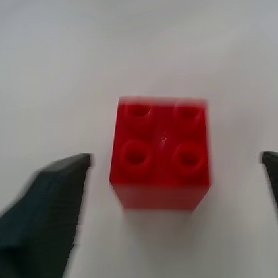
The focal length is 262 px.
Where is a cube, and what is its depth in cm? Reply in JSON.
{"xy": [160, 151], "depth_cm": 9.7}
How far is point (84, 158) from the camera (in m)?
0.097
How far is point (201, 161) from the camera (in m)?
0.094
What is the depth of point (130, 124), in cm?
9.9
